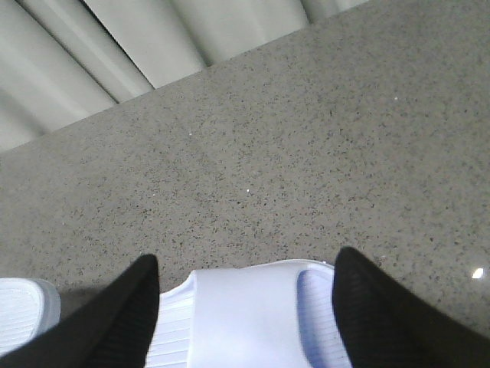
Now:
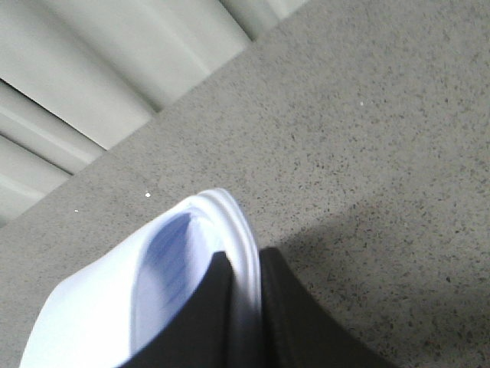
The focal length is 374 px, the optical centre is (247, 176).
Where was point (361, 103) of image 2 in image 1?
[396, 98]
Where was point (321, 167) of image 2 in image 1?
[350, 141]
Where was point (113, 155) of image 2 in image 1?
[161, 94]
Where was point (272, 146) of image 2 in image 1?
[311, 117]
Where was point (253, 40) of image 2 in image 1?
[311, 22]
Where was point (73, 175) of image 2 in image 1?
[118, 103]
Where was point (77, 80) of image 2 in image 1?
[150, 19]
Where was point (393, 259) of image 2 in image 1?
[393, 219]
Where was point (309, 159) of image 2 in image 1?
[341, 133]
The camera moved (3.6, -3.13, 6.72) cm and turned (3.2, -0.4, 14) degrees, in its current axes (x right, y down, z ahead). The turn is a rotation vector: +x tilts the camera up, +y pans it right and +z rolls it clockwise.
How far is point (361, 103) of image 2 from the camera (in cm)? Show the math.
In image 1: (396, 98)
Lens distortion: small
With the camera's turn undone = (396, 98) rotated by (-3.2, 0.4, -14) degrees = (377, 86)
Shift in y = 86 - 103 = -17 px
Pixels from centre = 86 - 176 = -90 px
Depth = (focal length * move down - pixels from centre * move ahead) / shift = (374 * (-3.13) - (-90) * 6.72) / (-17) = (-1170.62 - (-604.8)) / (-17) = -565.82 / (-17) = 33.3 cm
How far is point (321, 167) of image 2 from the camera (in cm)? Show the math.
In image 1: (350, 141)
Lens distortion: small
With the camera's turn undone = (350, 141) rotated by (-3.2, 0.4, -14) degrees = (343, 138)
Shift in y = 138 - 167 = -29 px
Pixels from centre = 138 - 176 = -38 px
Depth = (focal length * move down - pixels from centre * move ahead) / shift = (374 * (-3.13) - (-38) * 6.72) / (-29) = (-1170.62 - (-255.36)) / (-29) = -915.26 / (-29) = 31.6 cm
